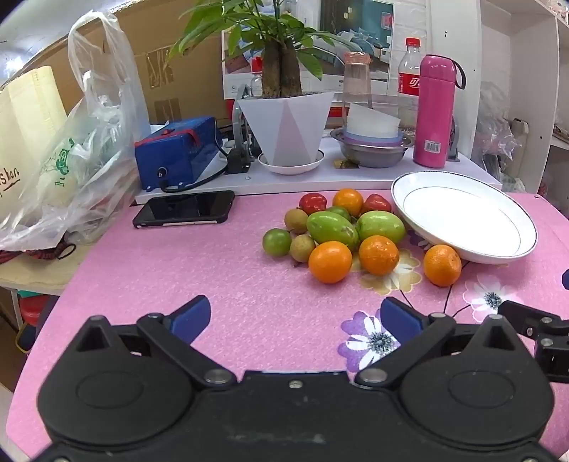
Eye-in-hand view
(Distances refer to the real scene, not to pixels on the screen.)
(1) How far is the spot at pixel (x=420, y=199) located from the spot at pixel (x=286, y=201)?
Solution: Straight line: 186 mm.
(2) What depth would a depth sensor at the camera report for the spot at pixel (x=369, y=125)?
Solution: Its depth is about 379 mm.
(3) Point to a black phone.
Solution: (x=185, y=210)
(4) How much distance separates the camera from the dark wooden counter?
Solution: I'd need a view that shows the dark wooden counter, and this one doesn't.
